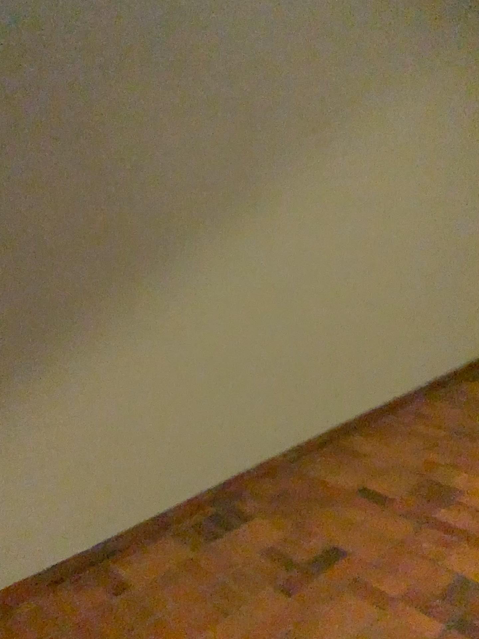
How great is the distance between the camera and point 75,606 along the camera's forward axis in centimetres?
217

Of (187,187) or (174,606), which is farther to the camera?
(187,187)

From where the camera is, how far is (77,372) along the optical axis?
2305 millimetres

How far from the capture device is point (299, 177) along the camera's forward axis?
308 centimetres

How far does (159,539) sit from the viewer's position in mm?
2559

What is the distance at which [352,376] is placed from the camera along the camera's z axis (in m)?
3.69

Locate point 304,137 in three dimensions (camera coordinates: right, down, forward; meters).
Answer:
(0.39, -1.03, 3.09)

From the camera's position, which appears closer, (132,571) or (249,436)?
(132,571)

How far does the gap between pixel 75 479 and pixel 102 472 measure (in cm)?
13

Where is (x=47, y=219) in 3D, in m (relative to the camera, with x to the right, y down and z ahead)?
(-0.77, -0.38, 2.14)

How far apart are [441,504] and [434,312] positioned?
1614 millimetres

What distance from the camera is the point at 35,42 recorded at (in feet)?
6.59

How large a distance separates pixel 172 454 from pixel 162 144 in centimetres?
153

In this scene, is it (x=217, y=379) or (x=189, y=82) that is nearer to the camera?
(x=189, y=82)

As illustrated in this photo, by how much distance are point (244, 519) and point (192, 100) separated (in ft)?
6.89

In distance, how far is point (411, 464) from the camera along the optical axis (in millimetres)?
3148

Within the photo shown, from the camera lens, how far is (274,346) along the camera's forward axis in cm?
310

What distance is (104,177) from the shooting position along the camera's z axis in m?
2.28

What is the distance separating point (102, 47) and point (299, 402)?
7.35ft

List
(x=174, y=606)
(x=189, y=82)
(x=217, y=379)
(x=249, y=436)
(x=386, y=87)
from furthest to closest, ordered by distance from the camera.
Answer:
(x=386, y=87) → (x=249, y=436) → (x=217, y=379) → (x=189, y=82) → (x=174, y=606)

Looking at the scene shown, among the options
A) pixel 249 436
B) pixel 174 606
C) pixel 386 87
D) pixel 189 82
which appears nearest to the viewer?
pixel 174 606

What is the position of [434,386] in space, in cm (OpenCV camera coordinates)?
(154, 58, 415)

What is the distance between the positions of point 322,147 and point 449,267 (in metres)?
1.42
